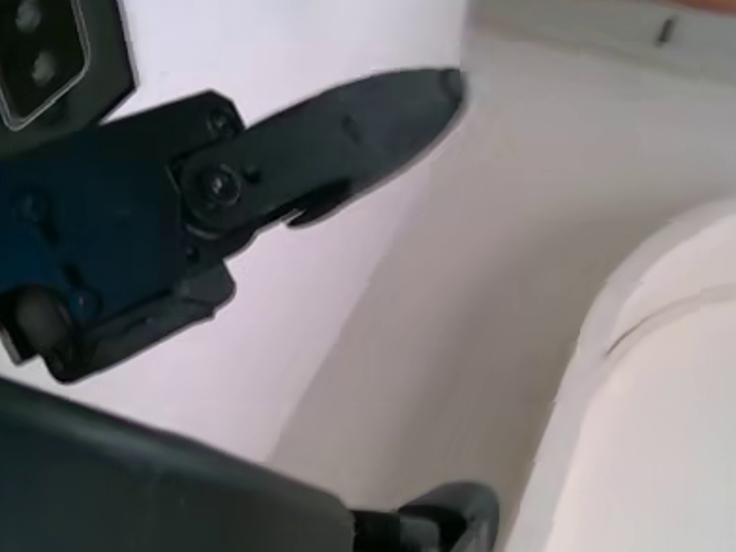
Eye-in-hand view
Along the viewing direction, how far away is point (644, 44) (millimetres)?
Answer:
993
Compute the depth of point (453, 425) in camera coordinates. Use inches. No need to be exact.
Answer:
28
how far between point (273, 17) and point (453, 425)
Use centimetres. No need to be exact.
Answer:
43
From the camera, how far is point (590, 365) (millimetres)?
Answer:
611
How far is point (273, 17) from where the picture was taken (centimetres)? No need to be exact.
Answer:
41
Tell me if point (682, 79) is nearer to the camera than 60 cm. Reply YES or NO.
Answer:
NO.
